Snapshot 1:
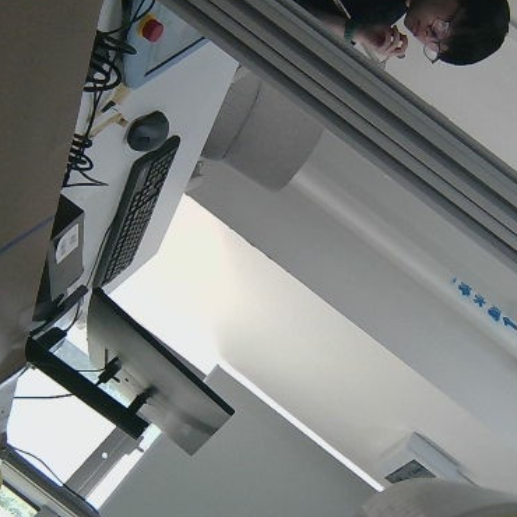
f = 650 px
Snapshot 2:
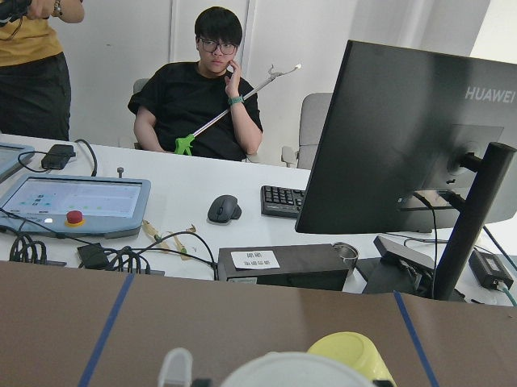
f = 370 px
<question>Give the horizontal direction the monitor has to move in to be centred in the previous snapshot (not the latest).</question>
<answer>Right.</answer>
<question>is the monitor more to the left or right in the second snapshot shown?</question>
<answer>Right.</answer>
